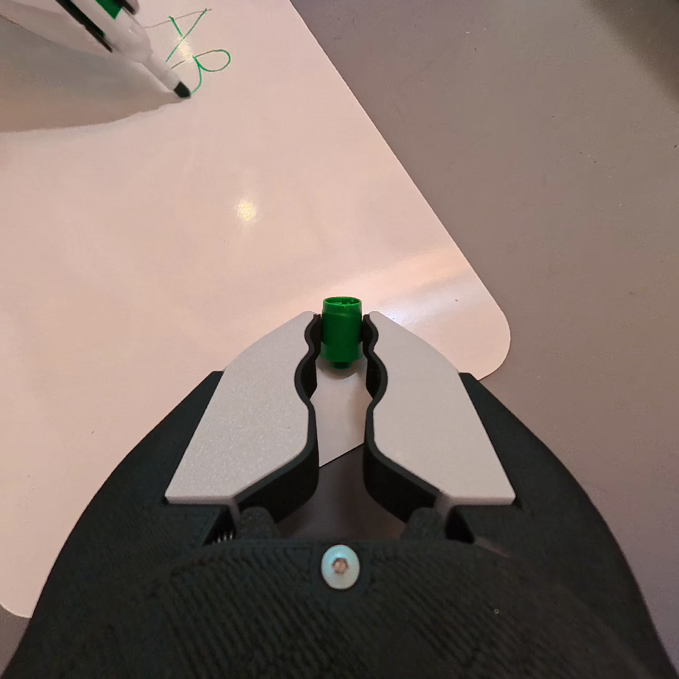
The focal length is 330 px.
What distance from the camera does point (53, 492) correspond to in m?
0.133

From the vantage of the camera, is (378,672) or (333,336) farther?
(333,336)

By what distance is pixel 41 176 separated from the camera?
17.2 cm

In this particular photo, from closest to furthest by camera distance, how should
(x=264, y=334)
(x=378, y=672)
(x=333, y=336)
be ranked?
1. (x=378, y=672)
2. (x=333, y=336)
3. (x=264, y=334)

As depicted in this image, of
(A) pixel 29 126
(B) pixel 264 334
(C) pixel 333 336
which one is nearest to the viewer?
(C) pixel 333 336

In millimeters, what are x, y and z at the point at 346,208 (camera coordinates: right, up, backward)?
(4, 67, -169)

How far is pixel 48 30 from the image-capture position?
14.8 centimetres

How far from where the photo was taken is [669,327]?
0.508 feet

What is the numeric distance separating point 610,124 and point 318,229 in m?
0.179

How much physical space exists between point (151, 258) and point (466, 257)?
15.4cm

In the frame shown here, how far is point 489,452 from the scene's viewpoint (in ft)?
0.237

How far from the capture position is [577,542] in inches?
2.24

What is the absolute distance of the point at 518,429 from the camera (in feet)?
0.255

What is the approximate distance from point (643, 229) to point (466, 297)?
4.03 inches

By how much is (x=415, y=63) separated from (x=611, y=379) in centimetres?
20.4

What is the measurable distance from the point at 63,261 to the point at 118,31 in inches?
4.33

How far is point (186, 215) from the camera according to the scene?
0.548ft

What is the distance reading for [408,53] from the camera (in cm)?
19.9

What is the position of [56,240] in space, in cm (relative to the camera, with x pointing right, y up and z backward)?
(-13.8, 4.9, -16.2)

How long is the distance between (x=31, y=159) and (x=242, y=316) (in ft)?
0.479

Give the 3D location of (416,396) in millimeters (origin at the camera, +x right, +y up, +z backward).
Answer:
(20, -15, -87)

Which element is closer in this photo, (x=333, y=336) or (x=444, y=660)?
(x=444, y=660)

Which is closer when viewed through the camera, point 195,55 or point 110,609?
point 110,609
